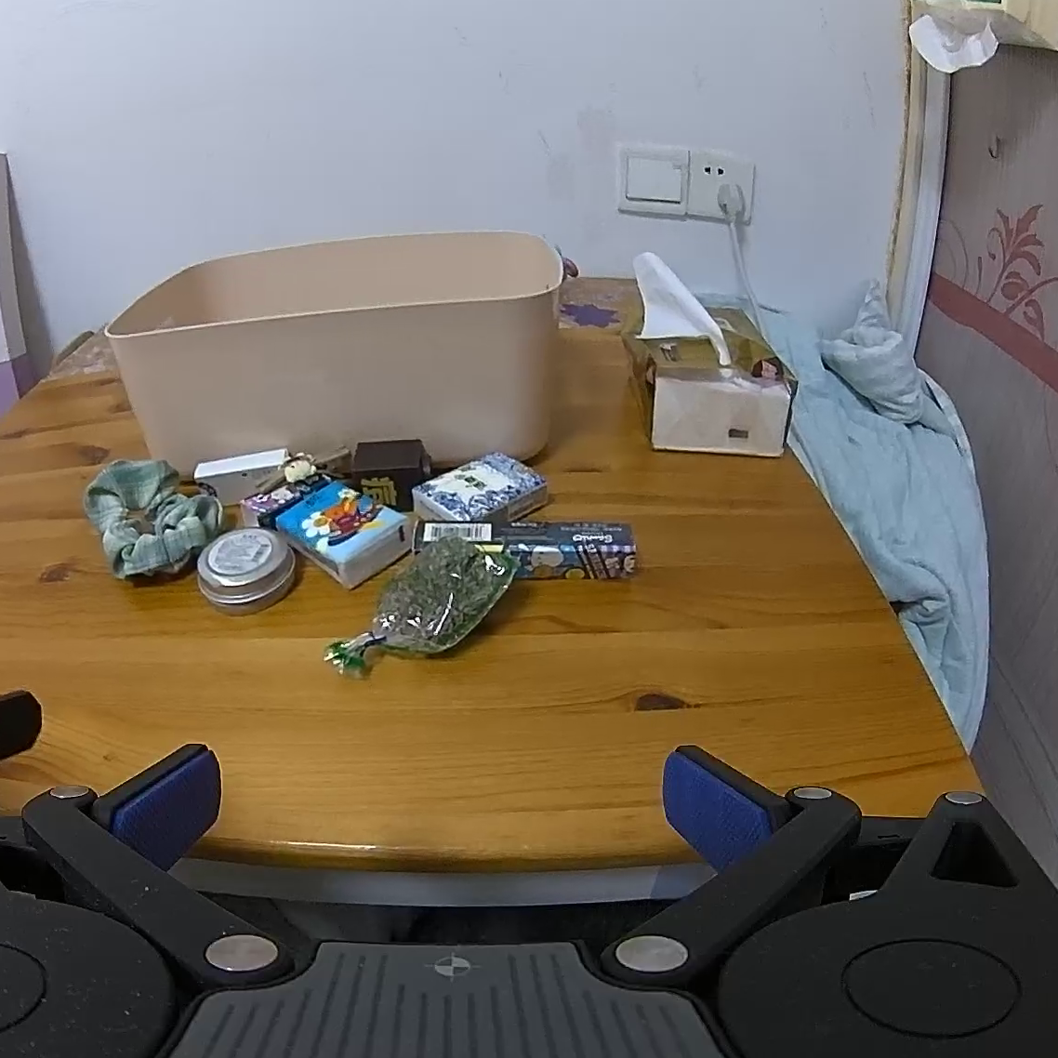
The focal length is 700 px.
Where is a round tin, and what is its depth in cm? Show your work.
Location: (248, 568)
Edge pixels: (197, 571), (295, 571)
Apparent span = 295 - 197 = 98 px
Actual span ~ 5.2 cm
Depth = focal length * actual span / apparent span = 700 * 5.2 / 98 = 37.1 cm
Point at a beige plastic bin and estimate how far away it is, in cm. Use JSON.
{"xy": [320, 346], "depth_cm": 37.0}
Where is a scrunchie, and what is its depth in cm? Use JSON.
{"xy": [144, 488], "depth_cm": 39.3}
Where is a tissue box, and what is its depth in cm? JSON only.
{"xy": [697, 404], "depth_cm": 42.6}
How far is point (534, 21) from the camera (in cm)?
58.6
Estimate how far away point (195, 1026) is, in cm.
4.6
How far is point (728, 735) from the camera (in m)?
0.274
